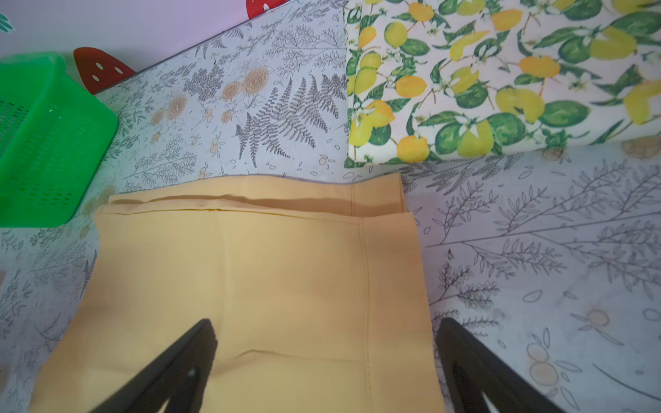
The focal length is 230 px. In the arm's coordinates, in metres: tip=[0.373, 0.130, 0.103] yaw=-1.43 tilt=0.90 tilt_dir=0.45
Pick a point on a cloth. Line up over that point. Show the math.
Cloth: at (306, 286)
Spot straight below the gripper: (369, 320)
Offset right in the image ~ -0.050 m
Offset up in the image ~ 0.023 m
Image right, in the arm's axes = (cos(yaw), sin(yaw)) = (cos(-1.43), sin(-1.43)) = (0.140, -0.990)
Image up, in the arm's axes = (-sin(yaw), cos(yaw)) = (0.990, 0.140)
Move = offset right * image right + offset up * image up = -0.050 * (0.140, -0.990) + 0.023 * (0.990, 0.140) = (0.016, 0.053) m
Target = tip + move = (0.373, 0.130) + (0.016, 0.053) = (0.389, 0.183) m
Length of the move = sqrt(0.016**2 + 0.053**2) = 0.055 m
Lined up to begin with (within 0.02 m)? 0.055 >= 0.02, so no
